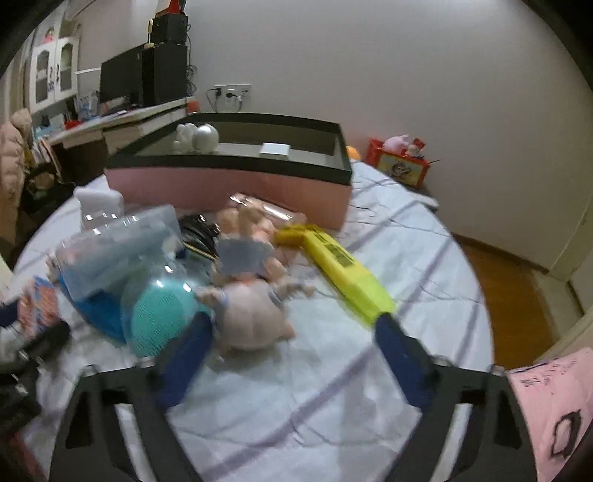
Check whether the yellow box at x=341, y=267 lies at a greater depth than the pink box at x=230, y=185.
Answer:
no
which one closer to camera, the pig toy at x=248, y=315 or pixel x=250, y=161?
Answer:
the pig toy at x=248, y=315
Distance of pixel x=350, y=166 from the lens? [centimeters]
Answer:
18.0 cm
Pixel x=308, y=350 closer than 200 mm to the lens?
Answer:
yes
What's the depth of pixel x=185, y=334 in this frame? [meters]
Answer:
0.083 m
